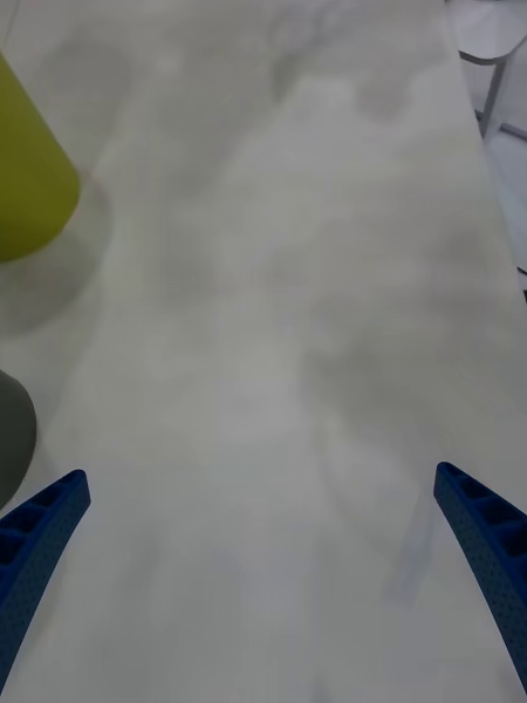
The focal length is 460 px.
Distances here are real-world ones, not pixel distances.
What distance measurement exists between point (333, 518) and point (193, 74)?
0.531 m

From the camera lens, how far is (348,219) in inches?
16.95

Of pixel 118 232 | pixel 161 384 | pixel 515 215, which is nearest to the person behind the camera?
pixel 161 384

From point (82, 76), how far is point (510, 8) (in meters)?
0.668

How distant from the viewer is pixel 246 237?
448mm

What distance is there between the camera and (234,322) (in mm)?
415

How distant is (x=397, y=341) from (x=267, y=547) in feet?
0.622

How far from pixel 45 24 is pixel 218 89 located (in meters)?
0.347

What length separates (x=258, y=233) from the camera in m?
0.447

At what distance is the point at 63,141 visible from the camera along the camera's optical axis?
1.850ft

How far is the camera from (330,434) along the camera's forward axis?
1.176ft

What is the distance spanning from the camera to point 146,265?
462 mm

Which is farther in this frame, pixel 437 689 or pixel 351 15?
pixel 351 15

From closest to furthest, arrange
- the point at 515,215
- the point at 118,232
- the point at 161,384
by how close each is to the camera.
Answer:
the point at 161,384, the point at 118,232, the point at 515,215

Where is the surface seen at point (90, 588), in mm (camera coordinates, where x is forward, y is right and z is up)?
(354, -133, -183)

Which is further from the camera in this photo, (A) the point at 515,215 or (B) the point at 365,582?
(A) the point at 515,215

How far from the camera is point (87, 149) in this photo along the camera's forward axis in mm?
548

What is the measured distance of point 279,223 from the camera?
446mm

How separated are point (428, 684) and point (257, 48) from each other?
2.118ft

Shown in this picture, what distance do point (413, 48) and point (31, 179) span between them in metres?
0.429

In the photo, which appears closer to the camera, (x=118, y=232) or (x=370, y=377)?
(x=370, y=377)

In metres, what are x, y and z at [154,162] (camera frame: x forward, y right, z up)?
(0.516, -0.123, 0.213)

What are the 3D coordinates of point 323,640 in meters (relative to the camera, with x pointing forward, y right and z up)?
(0.307, 0.041, -0.194)
